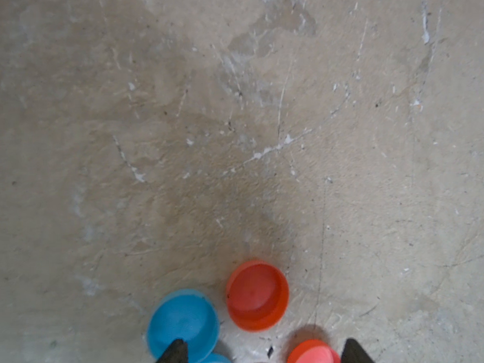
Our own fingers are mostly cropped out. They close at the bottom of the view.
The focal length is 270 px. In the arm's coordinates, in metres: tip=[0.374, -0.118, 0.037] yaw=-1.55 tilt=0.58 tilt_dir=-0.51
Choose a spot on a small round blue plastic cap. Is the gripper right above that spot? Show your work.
Small round blue plastic cap: at (185, 317)
Going straight down, the gripper lands at: (253, 333)
Gap right in the picture ≈ -0.027 m
Gap up in the picture ≈ 0.009 m
Picture right, in the arm's axes = (cos(yaw), sin(yaw)) = (cos(-1.55), sin(-1.55)) = (0.021, -1.000)
Picture up, in the arm's axes = (-sin(yaw), cos(yaw)) = (1.000, 0.021)
Move = gap right × picture right + gap up × picture up = -0.027 × (0.021, -1.000) + 0.009 × (1.000, 0.021) = (0.008, 0.027) m
Target = tip + move = (0.374, -0.118) + (0.008, 0.027) = (0.382, -0.091) m
Distance to move = √(0.008² + 0.027²) = 0.028 m
Lined up (within 0.02 m)? 0.028 ≥ 0.02, so no
